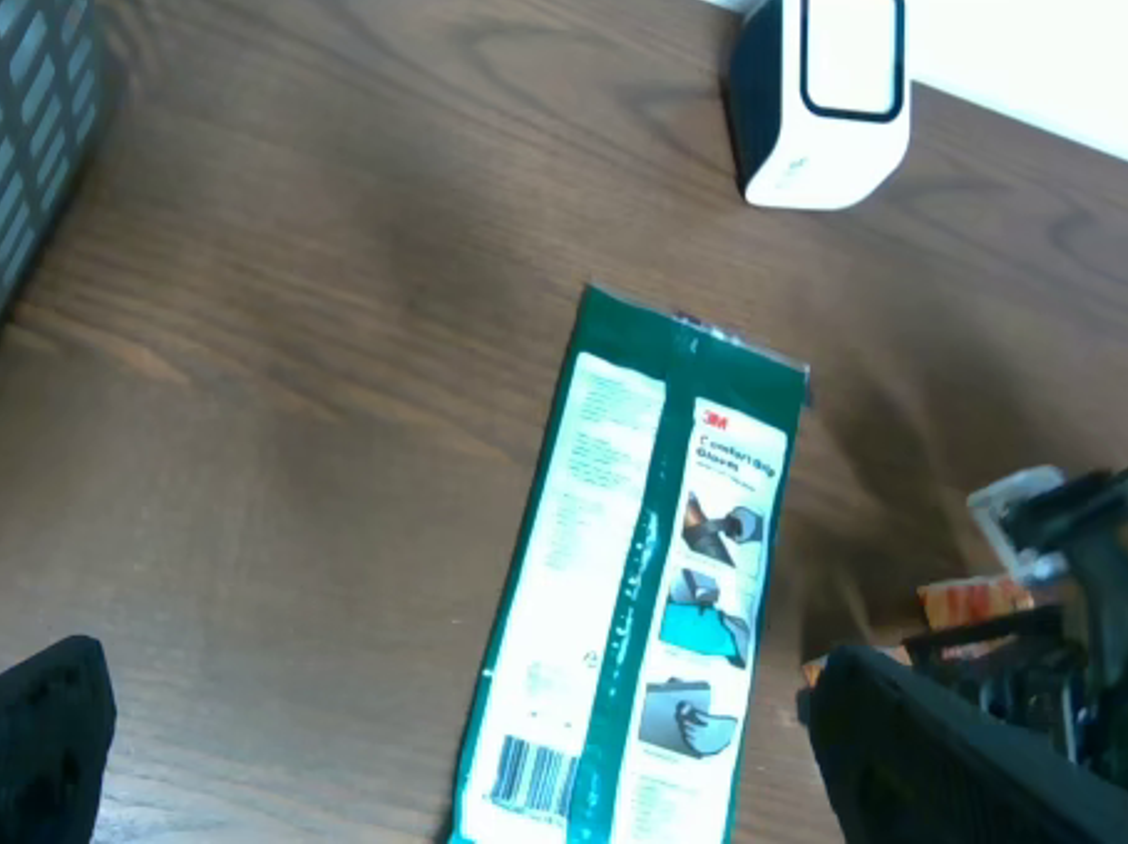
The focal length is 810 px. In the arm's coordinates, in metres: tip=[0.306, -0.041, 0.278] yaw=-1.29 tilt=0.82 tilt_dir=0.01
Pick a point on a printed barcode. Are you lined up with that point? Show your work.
Printed barcode: pixel (532, 785)
Where the gripper would land if it went straight down: (277, 674)
Error right in the image ≈ 0.116 m
Error up in the image ≈ -0.047 m
Image right, in the arm's axes = (cos(yaw), sin(yaw)) = (cos(-1.29), sin(-1.29)) = (0.277, -0.961)
Image up, in the arm's axes = (-sin(yaw), cos(yaw)) = (0.961, 0.277)
Move = error right * image right + error up * image up = 0.116 * (0.277, -0.961) + (-0.047) * (0.961, 0.277) = (-0.013, -0.124) m
Target = tip + move = (0.306, -0.041) + (-0.013, -0.124) = (0.293, -0.165) m
Distance to move = sqrt((-0.013)^2 + (-0.124)^2) = 0.125 m
Lined up (within 0.02 m)? 0.125 >= 0.02, so no
